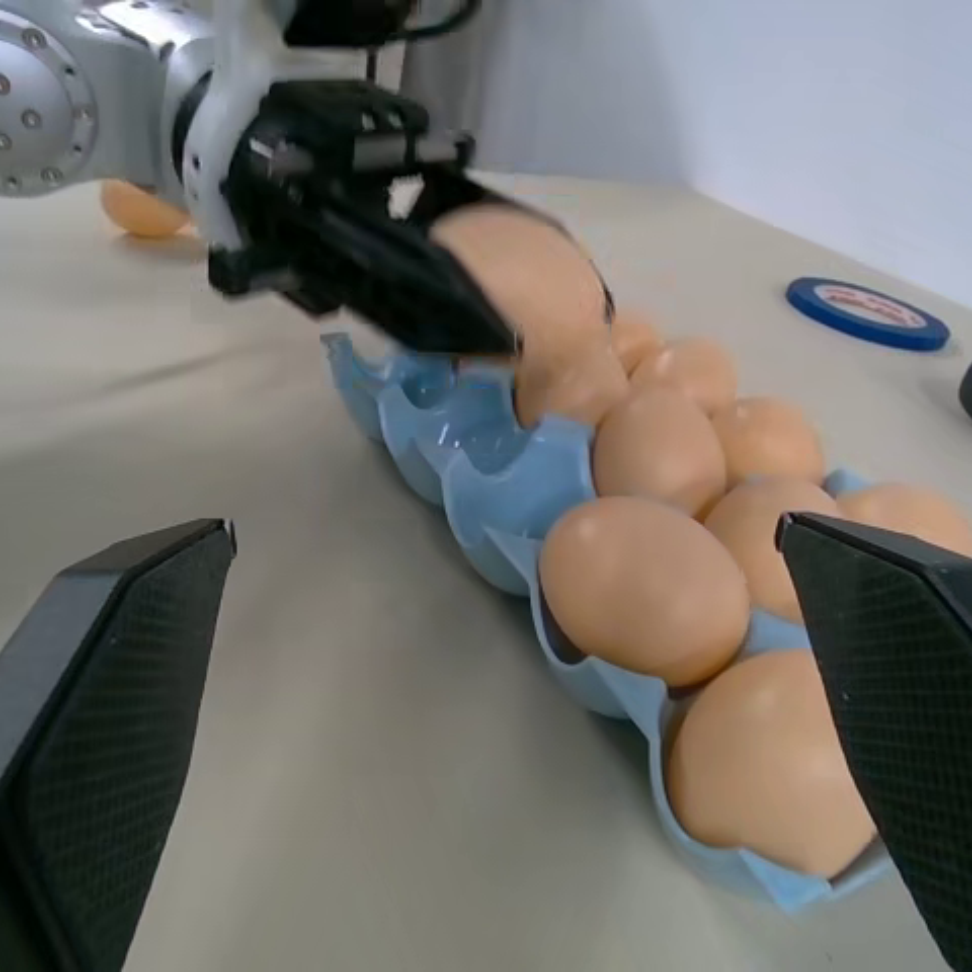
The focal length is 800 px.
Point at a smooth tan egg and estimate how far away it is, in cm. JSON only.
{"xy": [640, 586], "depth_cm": 17.6}
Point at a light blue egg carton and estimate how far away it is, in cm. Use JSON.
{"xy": [503, 480], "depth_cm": 22.1}
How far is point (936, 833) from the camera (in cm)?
7.1
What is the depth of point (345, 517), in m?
0.26
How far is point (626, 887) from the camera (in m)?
0.16
